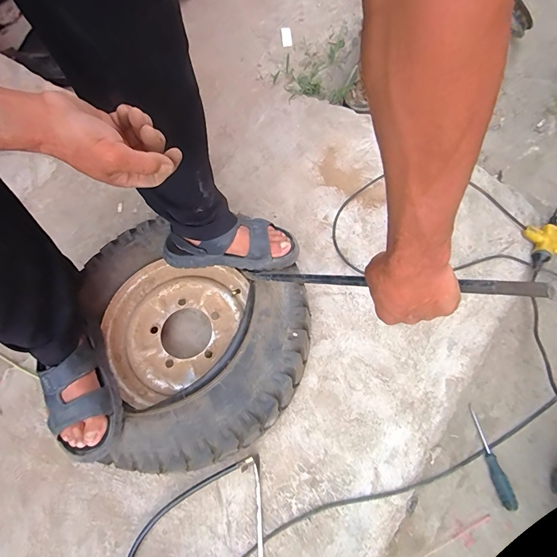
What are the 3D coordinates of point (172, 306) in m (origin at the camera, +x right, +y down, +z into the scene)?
(-0.230, 0.060, 0.757)

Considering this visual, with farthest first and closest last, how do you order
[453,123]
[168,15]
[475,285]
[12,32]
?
[12,32] > [168,15] > [475,285] > [453,123]

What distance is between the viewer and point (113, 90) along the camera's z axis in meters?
0.472

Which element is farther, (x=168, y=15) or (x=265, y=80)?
(x=265, y=80)

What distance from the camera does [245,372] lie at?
631 mm

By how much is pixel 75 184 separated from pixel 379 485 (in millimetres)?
1096

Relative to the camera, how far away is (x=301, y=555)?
645mm

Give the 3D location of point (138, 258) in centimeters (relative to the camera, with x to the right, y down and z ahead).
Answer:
(-30.6, -4.5, 76.5)

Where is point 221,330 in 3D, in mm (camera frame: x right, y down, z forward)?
(-119, 109, 732)

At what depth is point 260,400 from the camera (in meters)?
0.617

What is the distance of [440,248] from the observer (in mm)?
306

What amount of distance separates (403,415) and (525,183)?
0.768 meters

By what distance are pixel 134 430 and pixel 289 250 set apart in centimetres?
42.3

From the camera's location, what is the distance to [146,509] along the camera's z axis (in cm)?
66.7

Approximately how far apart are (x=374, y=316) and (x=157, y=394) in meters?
0.488

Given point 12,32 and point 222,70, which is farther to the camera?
point 12,32

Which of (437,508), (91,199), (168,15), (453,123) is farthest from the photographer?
(91,199)

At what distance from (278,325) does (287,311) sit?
0.032 m

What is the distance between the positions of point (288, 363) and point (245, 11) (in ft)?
4.586

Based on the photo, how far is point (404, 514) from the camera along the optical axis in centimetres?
68.1

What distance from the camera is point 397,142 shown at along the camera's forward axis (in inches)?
9.52

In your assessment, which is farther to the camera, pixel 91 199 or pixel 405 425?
pixel 91 199

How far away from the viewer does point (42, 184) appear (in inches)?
41.19
